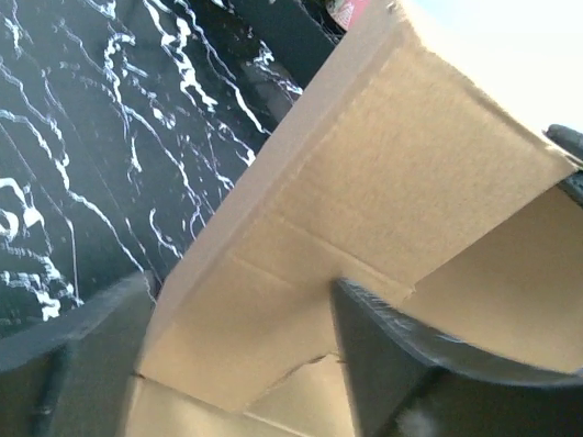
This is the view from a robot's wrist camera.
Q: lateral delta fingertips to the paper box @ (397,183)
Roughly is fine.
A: right by 5 cm
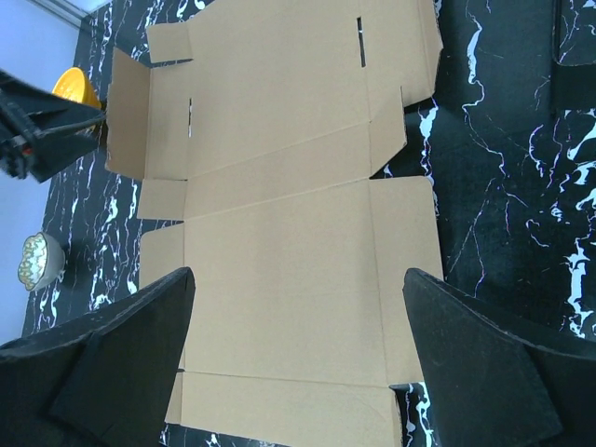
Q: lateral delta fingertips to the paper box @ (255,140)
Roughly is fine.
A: left by 5 cm
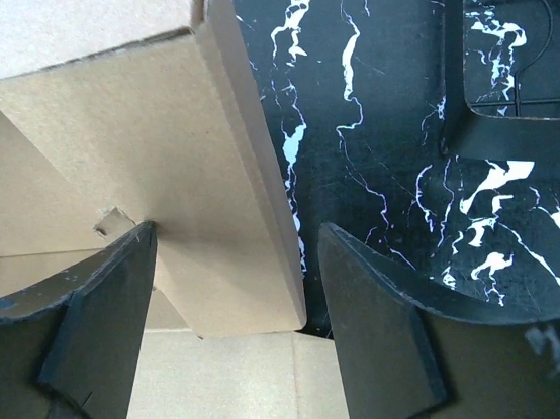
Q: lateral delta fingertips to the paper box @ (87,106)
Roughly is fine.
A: left by 4 cm
